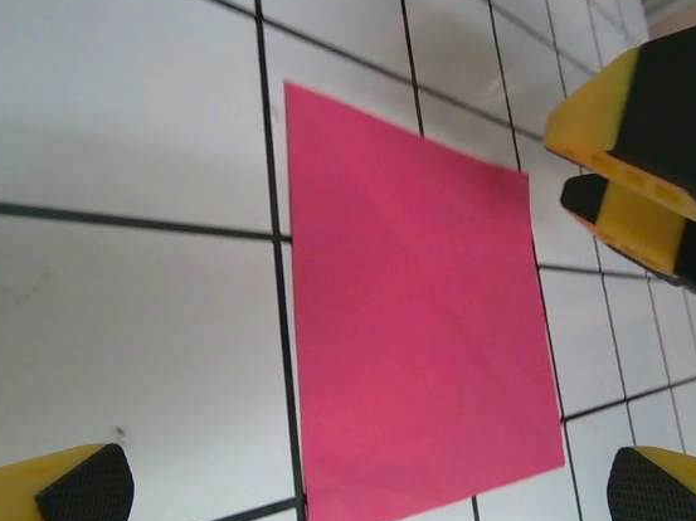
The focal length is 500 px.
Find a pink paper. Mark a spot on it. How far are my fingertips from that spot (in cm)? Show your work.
Where the fingertips would meet: pixel (370, 468), depth ≈ 9.4 cm
Pink paper: pixel (431, 407), depth ≈ 23.6 cm
Forward = object depth - fingertip depth = 23.6 - 9.4 = 14.2 cm
Right of the fingertips ≈ 3.1 cm
Down from the fingertips ≈ 2.3 cm
Total distance = √(forward² + right² + down²) = √(14.2² + 3.1² + 2.3²) = 14.7 cm
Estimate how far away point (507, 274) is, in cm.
30.4
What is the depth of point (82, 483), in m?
0.081
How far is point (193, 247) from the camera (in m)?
0.175
